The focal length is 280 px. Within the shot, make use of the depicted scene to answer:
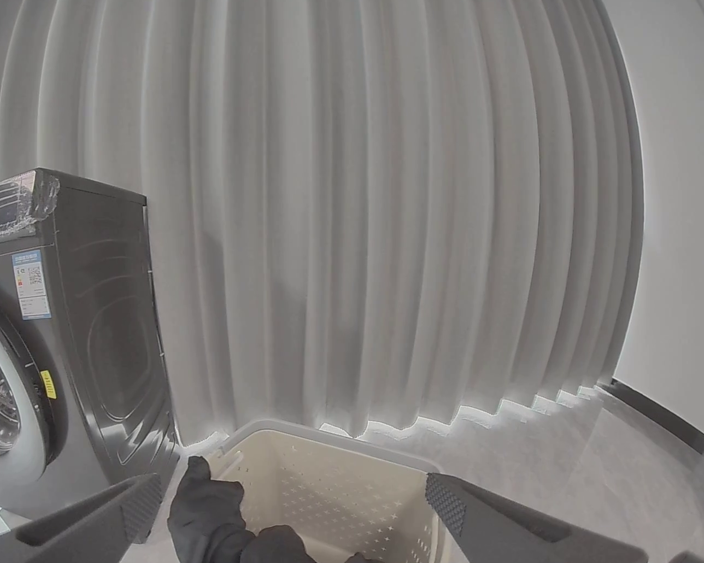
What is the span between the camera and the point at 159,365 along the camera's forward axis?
66.6 centimetres

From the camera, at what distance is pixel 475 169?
0.91m

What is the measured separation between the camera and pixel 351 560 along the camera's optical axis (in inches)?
9.57

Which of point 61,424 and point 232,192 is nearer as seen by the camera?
point 61,424

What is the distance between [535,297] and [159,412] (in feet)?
4.59

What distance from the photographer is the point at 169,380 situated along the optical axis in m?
0.70

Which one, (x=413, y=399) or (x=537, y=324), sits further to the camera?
(x=537, y=324)

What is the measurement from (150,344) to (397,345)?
0.77 meters

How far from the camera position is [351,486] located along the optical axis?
458 mm

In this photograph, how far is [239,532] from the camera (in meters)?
0.25

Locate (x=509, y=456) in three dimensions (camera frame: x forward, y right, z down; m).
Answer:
(0.873, 0.607, 0.599)

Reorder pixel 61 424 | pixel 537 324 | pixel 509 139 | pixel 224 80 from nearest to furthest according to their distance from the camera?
pixel 61 424
pixel 224 80
pixel 509 139
pixel 537 324

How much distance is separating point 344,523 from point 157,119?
111.7 centimetres

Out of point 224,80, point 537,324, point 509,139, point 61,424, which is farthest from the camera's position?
point 537,324

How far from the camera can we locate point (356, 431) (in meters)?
0.92

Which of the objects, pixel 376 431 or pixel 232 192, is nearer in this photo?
pixel 232 192

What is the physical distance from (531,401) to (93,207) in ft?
5.43

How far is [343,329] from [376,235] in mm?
304

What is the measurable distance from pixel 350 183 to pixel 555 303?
0.94 m

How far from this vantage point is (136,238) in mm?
591

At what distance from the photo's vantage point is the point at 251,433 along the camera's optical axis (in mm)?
464

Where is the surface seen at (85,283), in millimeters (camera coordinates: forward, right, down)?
(373, -469, -17)

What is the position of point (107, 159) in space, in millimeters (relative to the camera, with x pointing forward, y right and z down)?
(631, -690, -401)
